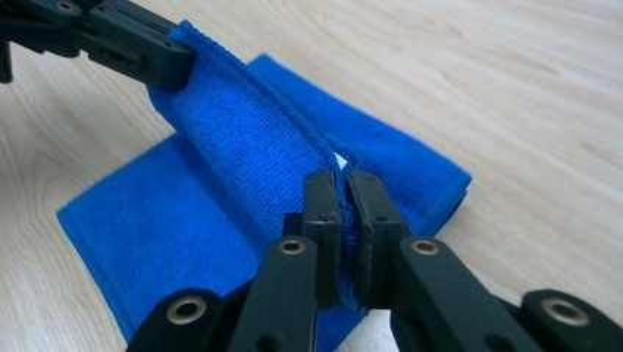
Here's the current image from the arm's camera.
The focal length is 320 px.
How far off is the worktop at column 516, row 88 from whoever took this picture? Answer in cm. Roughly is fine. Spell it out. twenty-one centimetres
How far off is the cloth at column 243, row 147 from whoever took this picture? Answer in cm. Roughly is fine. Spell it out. eleven centimetres
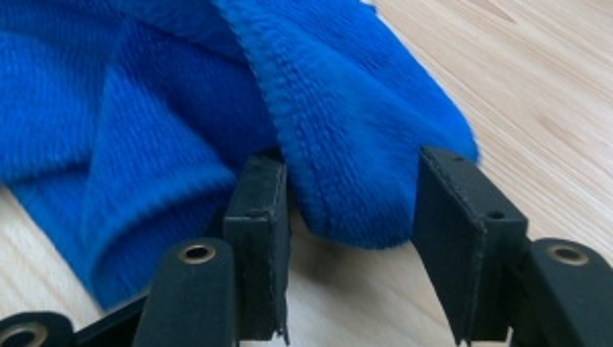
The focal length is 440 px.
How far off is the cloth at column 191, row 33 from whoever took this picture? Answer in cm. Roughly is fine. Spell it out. twelve centimetres
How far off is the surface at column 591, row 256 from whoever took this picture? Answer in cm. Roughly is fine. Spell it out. seven centimetres
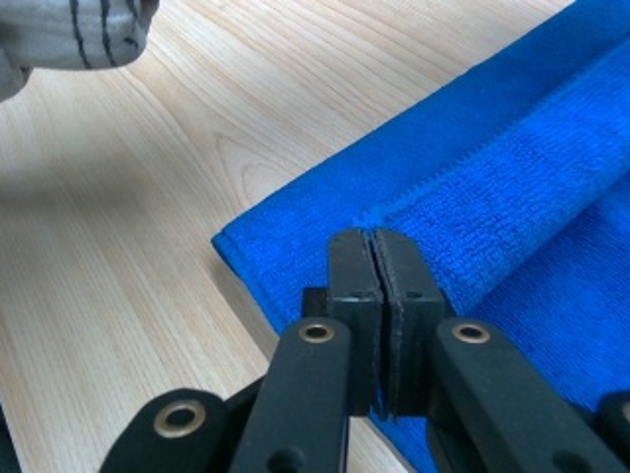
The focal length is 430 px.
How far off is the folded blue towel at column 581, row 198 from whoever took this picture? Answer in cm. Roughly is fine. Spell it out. thirteen centimetres
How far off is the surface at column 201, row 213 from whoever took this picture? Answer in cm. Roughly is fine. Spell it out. twenty centimetres
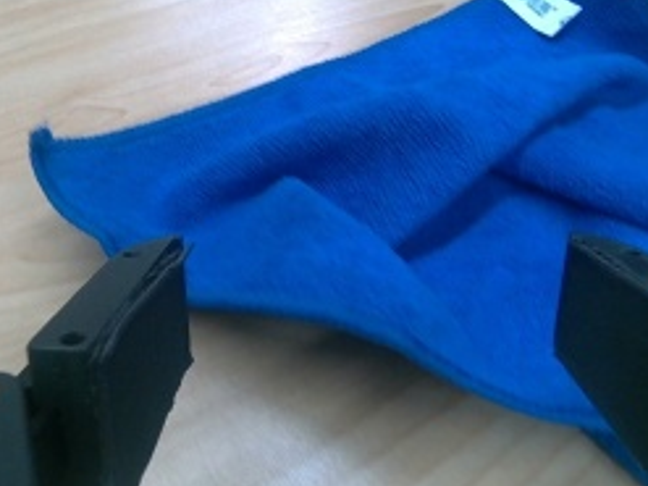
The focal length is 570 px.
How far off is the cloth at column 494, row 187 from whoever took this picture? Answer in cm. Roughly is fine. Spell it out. twenty centimetres
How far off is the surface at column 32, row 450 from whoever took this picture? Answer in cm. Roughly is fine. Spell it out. six centimetres
